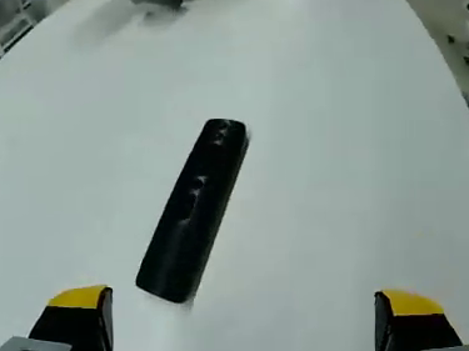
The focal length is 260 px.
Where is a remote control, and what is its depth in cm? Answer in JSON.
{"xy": [194, 209], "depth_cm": 18.0}
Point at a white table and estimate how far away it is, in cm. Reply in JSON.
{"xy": [334, 89], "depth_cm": 25.9}
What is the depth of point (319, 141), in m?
0.223
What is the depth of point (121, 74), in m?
0.316
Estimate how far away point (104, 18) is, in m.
0.474
